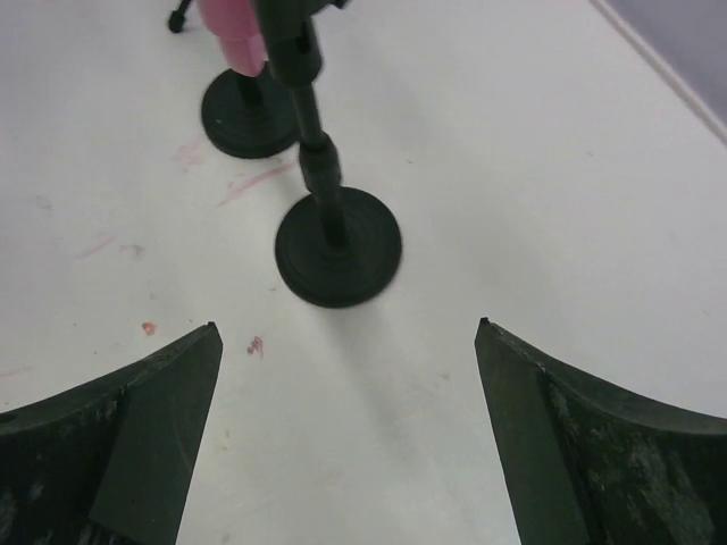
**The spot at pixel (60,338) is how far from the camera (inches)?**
approx. 14.5 in

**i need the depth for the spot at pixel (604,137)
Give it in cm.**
approx. 42.4 cm

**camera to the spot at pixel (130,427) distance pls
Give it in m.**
approx. 0.091 m

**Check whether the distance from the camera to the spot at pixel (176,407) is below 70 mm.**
nope

